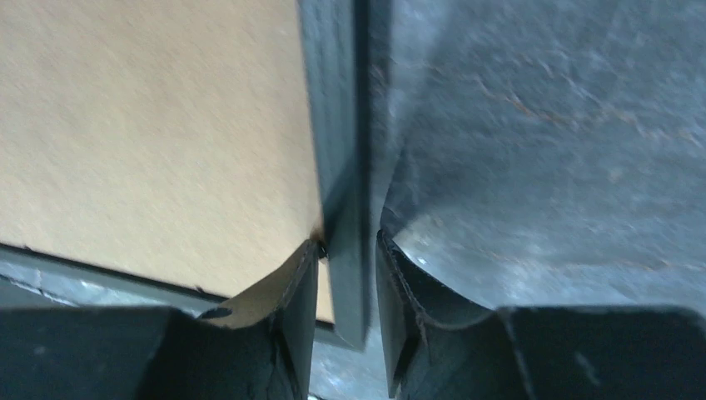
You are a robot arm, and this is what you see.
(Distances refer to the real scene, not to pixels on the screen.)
> Please determine how far apart point (196, 302) and point (522, 61) are.
around 207 millimetres
> From where the camera sits, does point (186, 185) lie nearer than point (172, 247)?
yes
> Find the distance between point (196, 302) and the camera.
around 214 millimetres
> Would you say point (522, 61) or point (424, 171) is farther from the camera?
point (424, 171)
> At what distance from the camera does point (462, 78) appear?
around 95 millimetres
> How far away from the viewer does point (194, 114) sit?
around 125 millimetres
> Roughly how far is point (186, 185) from point (194, 114) in the actual scene?
around 39 millimetres
